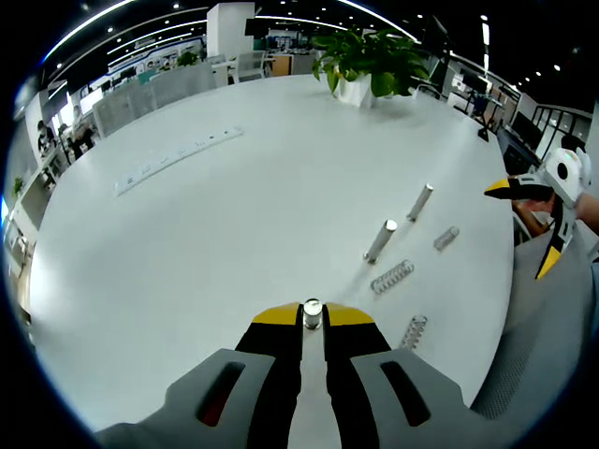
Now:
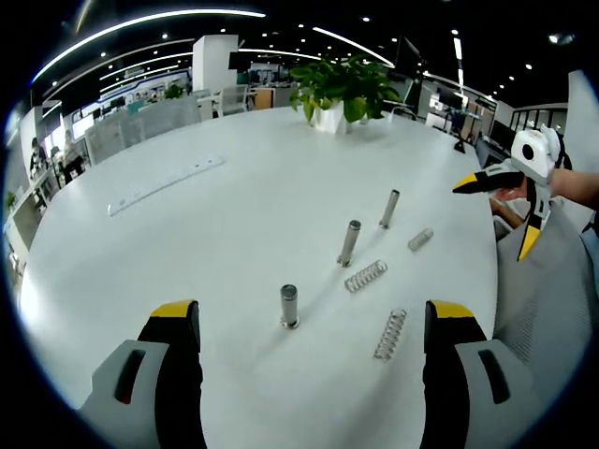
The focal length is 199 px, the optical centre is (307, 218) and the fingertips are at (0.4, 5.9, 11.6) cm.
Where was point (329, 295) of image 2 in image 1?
[354, 294]
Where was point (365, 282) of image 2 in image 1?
[391, 284]
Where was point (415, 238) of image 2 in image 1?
[441, 236]
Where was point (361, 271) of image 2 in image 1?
[388, 272]
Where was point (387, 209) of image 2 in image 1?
[416, 203]
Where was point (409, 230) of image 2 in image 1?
[435, 226]
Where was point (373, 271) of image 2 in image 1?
[400, 272]
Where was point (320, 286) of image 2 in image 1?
[344, 284]
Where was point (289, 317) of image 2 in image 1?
[312, 323]
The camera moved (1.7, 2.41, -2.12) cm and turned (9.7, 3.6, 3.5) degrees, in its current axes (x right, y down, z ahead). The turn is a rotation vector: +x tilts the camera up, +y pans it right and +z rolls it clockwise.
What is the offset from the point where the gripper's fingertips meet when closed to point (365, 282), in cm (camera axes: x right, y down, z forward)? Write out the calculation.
Same point in image 1: (391, 284)
Lens distortion: small
Corrected for the turn = (391, 284) rotated by (-9.7, -3.6, -3.5) degrees = (387, 316)
Parallax in y = 316 − 282 = 34 px
Pixels from centre = 316 − 218 = 98 px
Depth = (focal length × move down − pixels from centre × move ahead) / parallax = (199 × 2.41 − 98 × (-2.12)) / 34 = (479.59 − (-207.76)) / 34 = 687.35 / 34 = 20.2 cm
Right of the camera ≈ 6.3 cm
Down from the camera ≈ 7.1 cm
From the fingertips = (right, down, depth) − fingertips = (6.3, 7.1, 20.2) − (0.4, 5.9, 11.6) = (5.9, 1.2, 8.6) cm
Between the fingers? no
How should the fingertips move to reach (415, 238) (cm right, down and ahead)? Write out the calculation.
Same point in image 1: (441, 236)
Lens distortion: significant, but it mostly cancels in the depth
Corrected for the turn = (441, 236) rotated by (-9.7, -3.6, -3.5) degrees = (429, 262)
Parallax in y = 262 − 238 = 24 px
Pixels from centre = 262 − 218 = 44 px
Depth = (focal length × move down − pixels from centre × move ahead) / parallax = (199 × 2.41 − 44 × (-2.12)) / 24 = (479.59 − (-93.28)) / 24 = 572.87 / 24 = 23.9 cm
Right of the camera ≈ 14.5 cm
Down from the camera ≈ 2.7 cm
From the fingertips = (right, down, depth) − fingertips = (14.5, 2.7, 23.9) − (0.4, 5.9, 11.6) = (14.1, -3.2, 12.3) cm
Between the fingers? no
